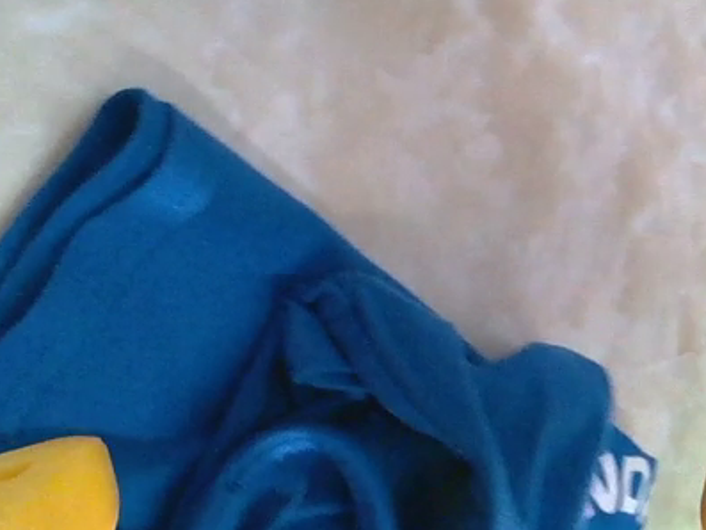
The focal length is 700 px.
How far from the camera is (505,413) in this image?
0.205 metres

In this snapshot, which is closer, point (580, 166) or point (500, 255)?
point (500, 255)

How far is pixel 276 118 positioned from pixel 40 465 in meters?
0.129

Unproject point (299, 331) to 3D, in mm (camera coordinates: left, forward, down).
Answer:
(14, 198, 18)

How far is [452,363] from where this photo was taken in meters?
0.192

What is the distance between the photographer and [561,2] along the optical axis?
10.62 inches

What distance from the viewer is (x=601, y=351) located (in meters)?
0.344

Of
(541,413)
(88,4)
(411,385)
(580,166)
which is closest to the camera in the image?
(88,4)

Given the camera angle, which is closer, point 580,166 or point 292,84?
point 292,84

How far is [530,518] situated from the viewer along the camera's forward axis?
0.653 feet

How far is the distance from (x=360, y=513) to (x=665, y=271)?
25.2 centimetres

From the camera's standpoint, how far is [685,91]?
13.86 inches

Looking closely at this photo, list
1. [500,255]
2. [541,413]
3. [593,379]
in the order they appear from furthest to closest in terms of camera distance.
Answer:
[500,255] → [593,379] → [541,413]

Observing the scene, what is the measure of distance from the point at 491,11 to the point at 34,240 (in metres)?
0.171

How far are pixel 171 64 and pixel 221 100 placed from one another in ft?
0.053

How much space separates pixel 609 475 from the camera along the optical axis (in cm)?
31.7

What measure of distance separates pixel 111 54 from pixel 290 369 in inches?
3.67

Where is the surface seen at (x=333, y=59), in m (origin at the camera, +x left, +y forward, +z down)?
(0.006, 0.206, -0.061)

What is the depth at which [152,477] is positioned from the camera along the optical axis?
0.186 meters

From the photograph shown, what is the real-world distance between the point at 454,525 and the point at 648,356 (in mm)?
232

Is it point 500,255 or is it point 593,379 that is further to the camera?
point 500,255

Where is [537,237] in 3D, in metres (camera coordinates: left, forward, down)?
(-0.078, 0.290, -0.012)

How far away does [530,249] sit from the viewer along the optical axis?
0.288m
